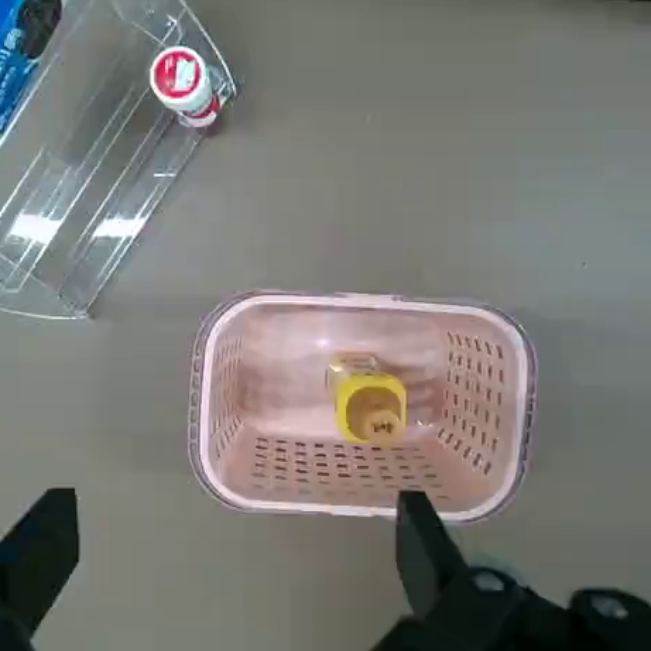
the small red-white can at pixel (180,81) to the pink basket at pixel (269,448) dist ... 15.4 inches
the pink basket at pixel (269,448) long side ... 11.8 inches
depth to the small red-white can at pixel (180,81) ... 20.3 inches
